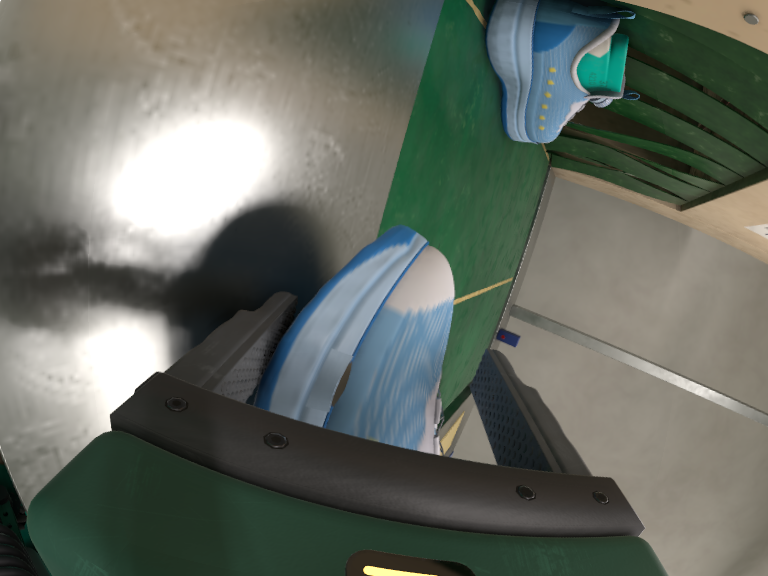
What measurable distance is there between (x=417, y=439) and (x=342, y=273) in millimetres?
77

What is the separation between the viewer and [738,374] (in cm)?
97.7

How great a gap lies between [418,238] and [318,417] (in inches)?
3.57

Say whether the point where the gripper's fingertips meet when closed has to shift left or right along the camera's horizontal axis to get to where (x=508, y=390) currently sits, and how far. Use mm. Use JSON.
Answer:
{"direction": "right", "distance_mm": 48}

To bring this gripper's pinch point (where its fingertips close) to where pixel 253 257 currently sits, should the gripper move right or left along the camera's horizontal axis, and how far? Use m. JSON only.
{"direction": "left", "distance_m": 0.061}

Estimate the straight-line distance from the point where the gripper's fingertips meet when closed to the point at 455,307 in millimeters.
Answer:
353

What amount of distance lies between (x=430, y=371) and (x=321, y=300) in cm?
5.4

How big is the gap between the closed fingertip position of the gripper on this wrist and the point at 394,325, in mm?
42

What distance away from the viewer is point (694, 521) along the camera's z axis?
1.050 metres

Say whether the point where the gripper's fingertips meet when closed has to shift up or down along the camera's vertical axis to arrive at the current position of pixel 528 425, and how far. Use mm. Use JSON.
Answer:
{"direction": "down", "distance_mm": 19}

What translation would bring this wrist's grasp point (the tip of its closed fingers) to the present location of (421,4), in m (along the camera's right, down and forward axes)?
(0.022, -0.206, 0.006)

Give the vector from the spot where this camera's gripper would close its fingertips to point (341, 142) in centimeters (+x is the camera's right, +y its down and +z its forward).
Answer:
(-2.4, -10.4, 0.2)

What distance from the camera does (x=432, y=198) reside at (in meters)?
0.325

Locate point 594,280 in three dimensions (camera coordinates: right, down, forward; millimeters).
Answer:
(792, -28, 1269)

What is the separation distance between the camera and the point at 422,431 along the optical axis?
0.153 m

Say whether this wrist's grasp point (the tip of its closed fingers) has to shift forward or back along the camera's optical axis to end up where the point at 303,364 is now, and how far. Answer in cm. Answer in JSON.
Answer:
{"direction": "back", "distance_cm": 4.9}

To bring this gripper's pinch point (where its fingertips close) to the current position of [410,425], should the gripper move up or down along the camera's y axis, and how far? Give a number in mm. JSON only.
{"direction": "down", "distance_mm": 28}

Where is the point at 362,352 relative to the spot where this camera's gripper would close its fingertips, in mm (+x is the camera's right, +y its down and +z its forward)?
(-10, -4, -43)

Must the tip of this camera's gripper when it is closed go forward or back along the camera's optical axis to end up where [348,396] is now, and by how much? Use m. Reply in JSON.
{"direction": "back", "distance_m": 0.044}

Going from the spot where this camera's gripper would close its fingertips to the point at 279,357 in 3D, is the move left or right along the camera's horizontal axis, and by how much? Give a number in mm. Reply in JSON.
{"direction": "left", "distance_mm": 40}
